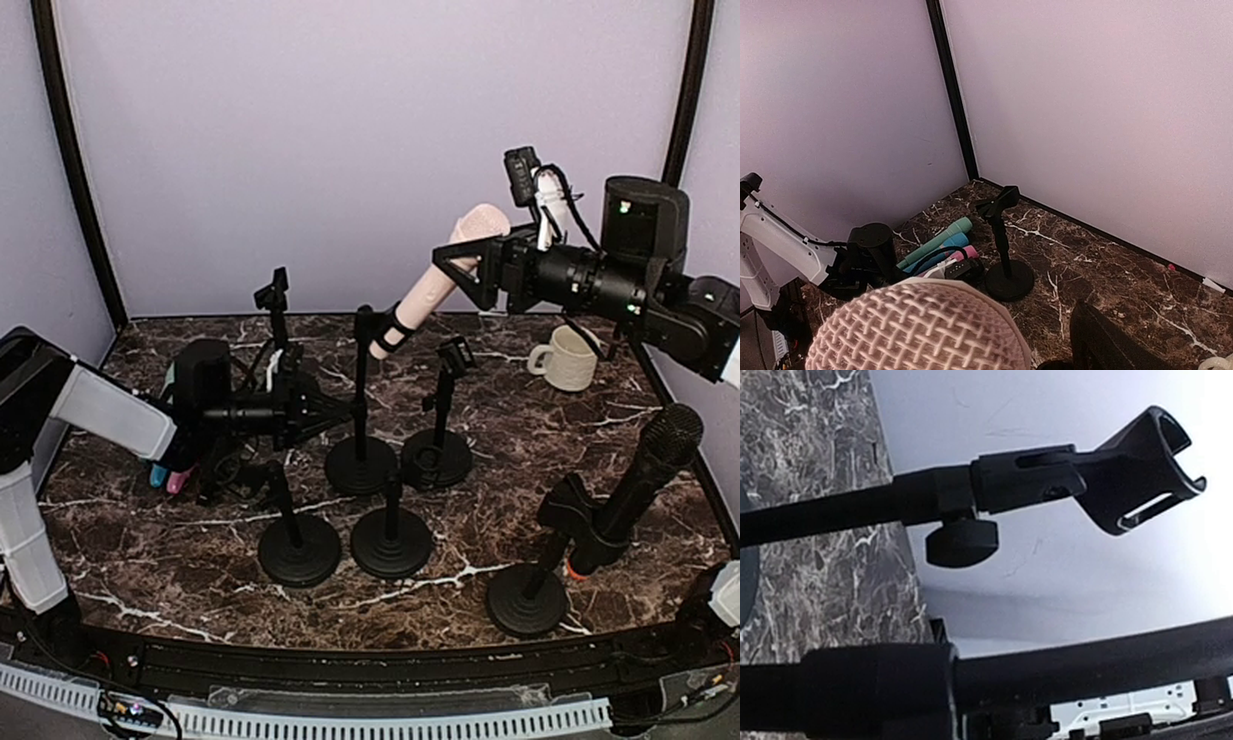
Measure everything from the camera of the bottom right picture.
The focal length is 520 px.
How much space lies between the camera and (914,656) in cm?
10.1

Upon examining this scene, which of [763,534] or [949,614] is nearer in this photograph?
[763,534]

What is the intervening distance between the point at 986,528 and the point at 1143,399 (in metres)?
0.587

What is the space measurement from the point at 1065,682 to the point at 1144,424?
12.3 cm

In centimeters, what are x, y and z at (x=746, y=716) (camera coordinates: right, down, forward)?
(-5.4, 3.9, 10.7)

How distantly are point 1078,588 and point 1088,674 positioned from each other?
0.694 metres

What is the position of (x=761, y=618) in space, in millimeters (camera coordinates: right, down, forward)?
(-137, 41, 294)

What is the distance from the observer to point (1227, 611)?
797 millimetres

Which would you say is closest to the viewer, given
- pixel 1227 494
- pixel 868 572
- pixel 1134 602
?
pixel 868 572

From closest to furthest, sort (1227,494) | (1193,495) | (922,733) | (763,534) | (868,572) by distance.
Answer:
1. (922,733)
2. (1193,495)
3. (763,534)
4. (868,572)
5. (1227,494)

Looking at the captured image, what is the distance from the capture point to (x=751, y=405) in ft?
1.023

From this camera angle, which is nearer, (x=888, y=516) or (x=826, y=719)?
(x=826, y=719)

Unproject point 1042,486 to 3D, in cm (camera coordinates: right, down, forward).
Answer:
(2.2, -2.6, 19.6)

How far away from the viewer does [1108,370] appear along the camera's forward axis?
67.9 cm

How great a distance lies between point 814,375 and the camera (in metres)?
0.433

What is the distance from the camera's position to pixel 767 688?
106 millimetres

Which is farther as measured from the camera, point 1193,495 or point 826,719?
point 1193,495

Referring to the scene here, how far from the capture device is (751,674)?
10.8 cm

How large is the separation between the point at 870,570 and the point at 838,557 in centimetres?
8.2

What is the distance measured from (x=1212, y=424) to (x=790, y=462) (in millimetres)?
599

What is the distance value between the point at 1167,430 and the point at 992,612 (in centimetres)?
62.5

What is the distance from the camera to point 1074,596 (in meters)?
0.797

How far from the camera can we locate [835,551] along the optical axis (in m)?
0.429
